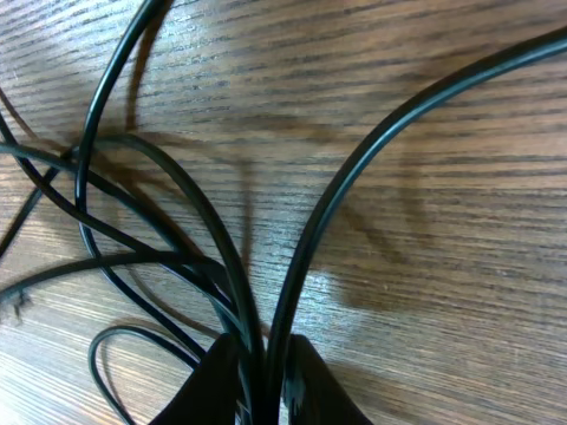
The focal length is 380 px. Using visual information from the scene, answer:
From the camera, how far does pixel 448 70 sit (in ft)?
0.23

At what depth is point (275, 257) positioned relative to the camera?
0.352 ft

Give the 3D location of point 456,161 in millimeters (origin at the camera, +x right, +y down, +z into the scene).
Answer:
(34, -10, 76)

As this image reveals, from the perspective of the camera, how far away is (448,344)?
95 millimetres

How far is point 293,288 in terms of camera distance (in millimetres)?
85

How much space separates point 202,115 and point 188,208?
30mm

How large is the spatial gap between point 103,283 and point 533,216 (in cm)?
14.9

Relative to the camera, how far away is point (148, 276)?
138mm

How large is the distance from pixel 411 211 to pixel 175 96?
0.07m

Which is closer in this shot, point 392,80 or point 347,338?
point 392,80

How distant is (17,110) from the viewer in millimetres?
131

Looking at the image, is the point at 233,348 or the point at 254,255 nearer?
the point at 233,348

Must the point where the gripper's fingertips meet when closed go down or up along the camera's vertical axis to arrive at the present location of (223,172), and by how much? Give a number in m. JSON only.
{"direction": "up", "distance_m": 0.045}

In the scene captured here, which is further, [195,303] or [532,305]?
[195,303]

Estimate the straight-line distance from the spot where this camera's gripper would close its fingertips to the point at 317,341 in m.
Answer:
0.03

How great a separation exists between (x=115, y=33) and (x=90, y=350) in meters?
0.15

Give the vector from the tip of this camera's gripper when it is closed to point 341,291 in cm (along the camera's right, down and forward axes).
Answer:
(2.0, -1.4, 0.7)

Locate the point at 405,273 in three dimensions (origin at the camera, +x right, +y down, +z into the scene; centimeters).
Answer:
(2.9, 1.4, 9.2)

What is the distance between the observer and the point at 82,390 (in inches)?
8.51

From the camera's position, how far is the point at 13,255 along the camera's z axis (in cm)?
18.2

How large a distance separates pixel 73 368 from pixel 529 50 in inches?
9.54

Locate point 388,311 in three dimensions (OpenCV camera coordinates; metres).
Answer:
(0.026, 0.025, 0.099)

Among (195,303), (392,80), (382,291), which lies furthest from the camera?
(195,303)

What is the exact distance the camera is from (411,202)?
0.275ft

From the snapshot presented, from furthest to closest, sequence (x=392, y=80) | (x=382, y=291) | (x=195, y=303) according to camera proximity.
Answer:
(x=195, y=303)
(x=382, y=291)
(x=392, y=80)

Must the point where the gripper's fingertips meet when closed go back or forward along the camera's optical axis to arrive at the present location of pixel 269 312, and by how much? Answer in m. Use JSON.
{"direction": "forward", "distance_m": 0.023}

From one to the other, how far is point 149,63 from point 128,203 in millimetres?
46
